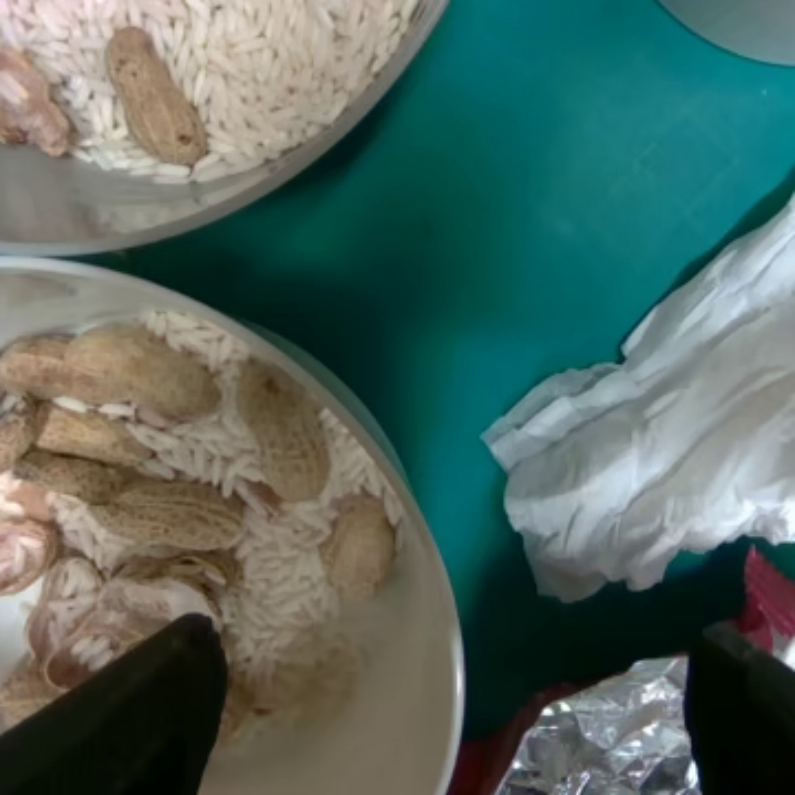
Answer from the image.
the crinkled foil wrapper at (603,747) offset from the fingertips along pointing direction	1.5 centimeters.
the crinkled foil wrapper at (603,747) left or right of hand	Right.
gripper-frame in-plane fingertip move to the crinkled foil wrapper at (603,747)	Right 2.6 centimeters and down 3.7 centimeters.
